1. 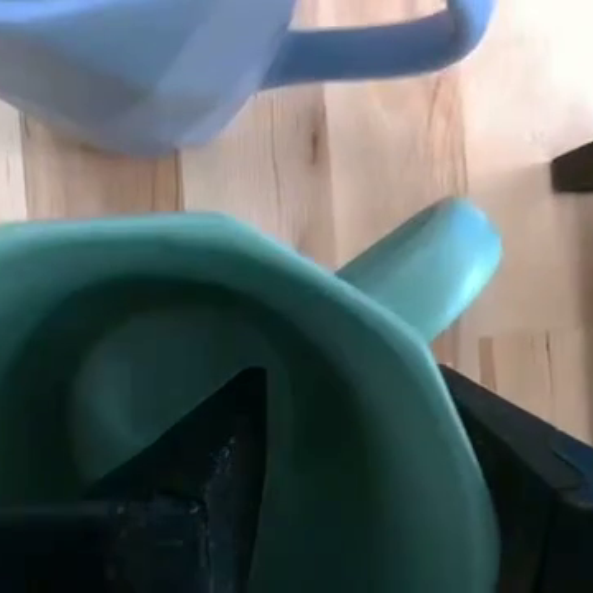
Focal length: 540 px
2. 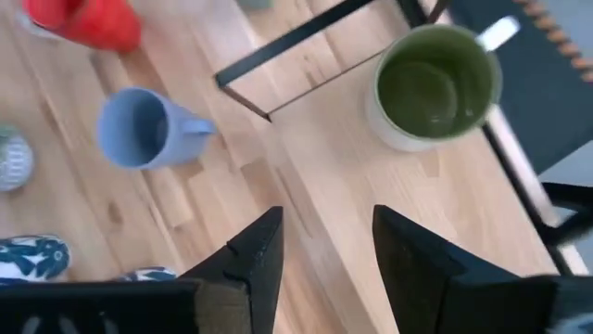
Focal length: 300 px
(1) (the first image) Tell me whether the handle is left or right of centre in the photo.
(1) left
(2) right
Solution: 2
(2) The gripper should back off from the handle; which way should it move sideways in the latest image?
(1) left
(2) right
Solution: 2
